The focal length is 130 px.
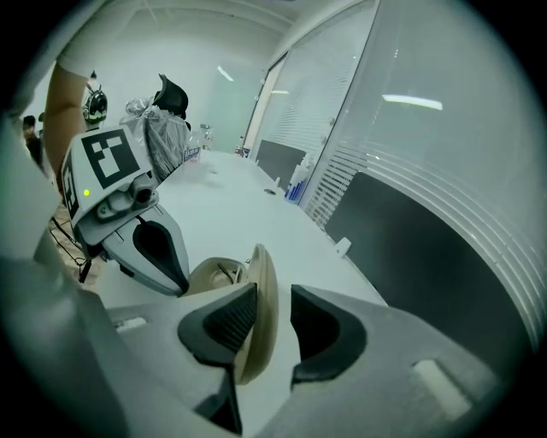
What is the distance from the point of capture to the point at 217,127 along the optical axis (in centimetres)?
194.3

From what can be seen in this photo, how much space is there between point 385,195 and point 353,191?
0.10 meters

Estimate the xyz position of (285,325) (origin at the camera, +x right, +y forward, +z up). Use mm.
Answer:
(15, 174, -170)

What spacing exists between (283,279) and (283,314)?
0.07m

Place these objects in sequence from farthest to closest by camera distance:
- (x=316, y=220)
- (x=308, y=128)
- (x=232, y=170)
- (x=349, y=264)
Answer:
(x=232, y=170) → (x=308, y=128) → (x=316, y=220) → (x=349, y=264)

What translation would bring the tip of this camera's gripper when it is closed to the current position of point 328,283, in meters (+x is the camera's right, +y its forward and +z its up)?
(0.134, 0.172, -0.099)

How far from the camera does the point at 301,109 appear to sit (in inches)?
26.76

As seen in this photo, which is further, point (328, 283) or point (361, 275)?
point (361, 275)

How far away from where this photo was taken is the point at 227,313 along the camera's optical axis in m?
0.07

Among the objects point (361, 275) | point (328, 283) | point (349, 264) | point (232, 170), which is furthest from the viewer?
point (232, 170)

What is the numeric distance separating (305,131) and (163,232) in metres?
0.78

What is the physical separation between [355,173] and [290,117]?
2.457ft

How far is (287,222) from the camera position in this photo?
464mm

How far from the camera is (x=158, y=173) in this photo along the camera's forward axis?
0.43 metres

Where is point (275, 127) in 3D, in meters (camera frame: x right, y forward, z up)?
(0.000, 0.993, 0.806)

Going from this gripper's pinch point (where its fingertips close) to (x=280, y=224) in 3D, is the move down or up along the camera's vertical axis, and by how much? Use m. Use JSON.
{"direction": "up", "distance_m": 0.037}

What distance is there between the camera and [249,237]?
332 millimetres

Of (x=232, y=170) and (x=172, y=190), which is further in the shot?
(x=232, y=170)

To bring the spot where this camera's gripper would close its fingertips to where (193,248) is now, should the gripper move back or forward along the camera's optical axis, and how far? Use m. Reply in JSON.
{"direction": "forward", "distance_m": 0.132}

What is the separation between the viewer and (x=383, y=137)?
0.30 metres

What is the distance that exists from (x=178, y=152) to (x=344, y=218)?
873 mm

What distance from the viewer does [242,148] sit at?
4.293 ft

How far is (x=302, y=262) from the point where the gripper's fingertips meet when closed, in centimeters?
23.0

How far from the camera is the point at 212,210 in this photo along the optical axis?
0.38 metres

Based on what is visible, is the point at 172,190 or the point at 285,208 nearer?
the point at 172,190

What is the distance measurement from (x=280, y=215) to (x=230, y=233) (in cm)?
23.0

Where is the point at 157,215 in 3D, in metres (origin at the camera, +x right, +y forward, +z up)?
(-0.152, 0.133, 0.006)
